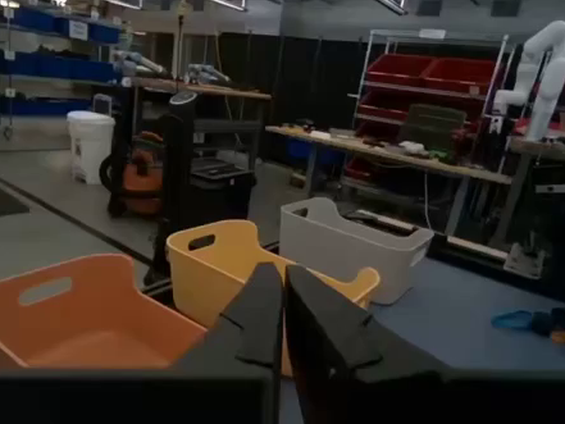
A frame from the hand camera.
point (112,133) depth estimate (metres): 3.41
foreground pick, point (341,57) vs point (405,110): point (405,110)
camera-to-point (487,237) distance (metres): 3.10
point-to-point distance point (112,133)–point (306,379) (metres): 3.69
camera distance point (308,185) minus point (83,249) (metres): 1.20
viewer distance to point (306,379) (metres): 0.09
